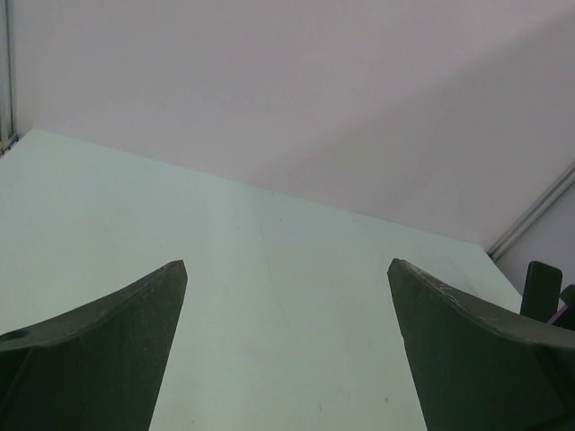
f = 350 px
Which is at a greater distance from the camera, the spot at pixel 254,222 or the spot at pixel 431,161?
the spot at pixel 431,161
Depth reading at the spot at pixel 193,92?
25 inches
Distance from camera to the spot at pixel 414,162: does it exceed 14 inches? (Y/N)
Y
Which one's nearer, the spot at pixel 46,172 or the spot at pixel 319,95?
the spot at pixel 46,172
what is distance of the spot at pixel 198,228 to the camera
23 inches
